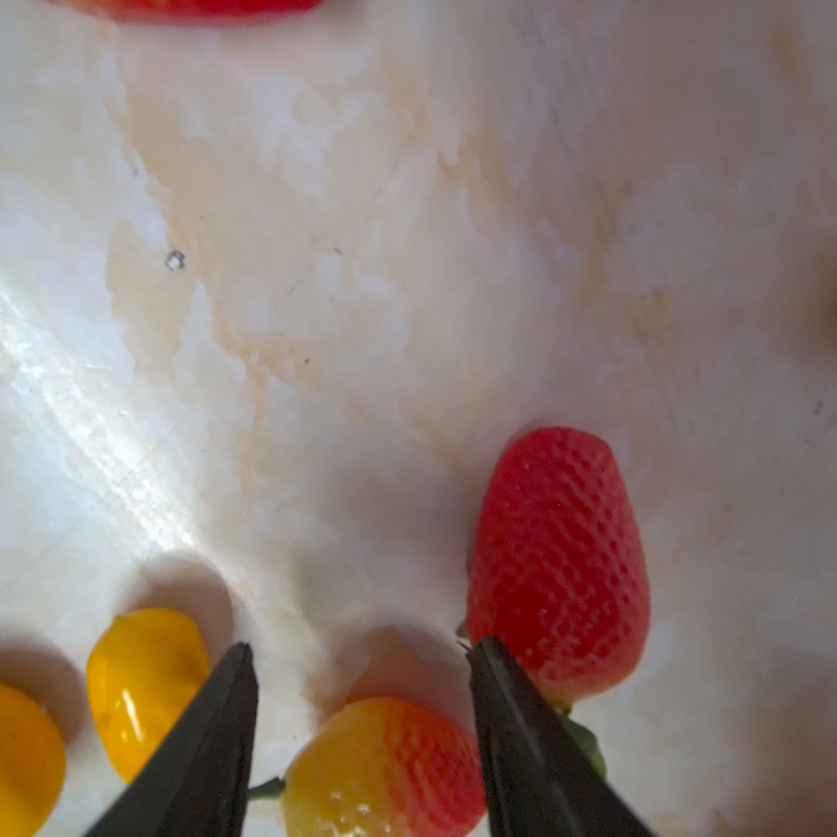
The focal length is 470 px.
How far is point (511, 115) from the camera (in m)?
0.10
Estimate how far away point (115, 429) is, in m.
0.10
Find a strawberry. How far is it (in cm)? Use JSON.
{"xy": [556, 597], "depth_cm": 9.5}
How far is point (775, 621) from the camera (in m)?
0.15
